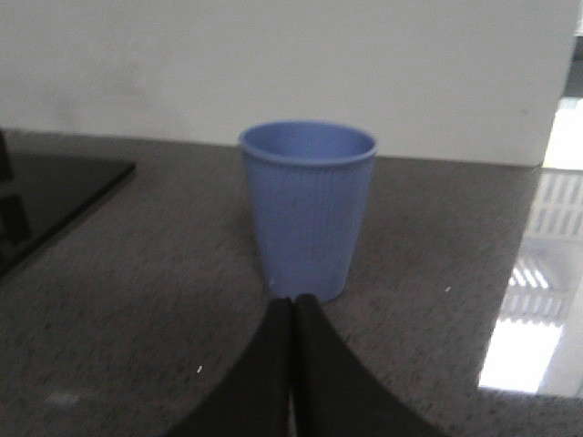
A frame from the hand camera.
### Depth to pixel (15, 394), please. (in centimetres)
21.7 centimetres.

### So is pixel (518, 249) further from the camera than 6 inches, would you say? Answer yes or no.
Yes.

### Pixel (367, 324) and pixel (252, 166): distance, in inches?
4.7 inches.

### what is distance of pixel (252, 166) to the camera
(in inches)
9.4 inches.

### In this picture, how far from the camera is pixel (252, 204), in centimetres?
26.2 centimetres.

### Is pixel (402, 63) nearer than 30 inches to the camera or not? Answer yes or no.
Yes.

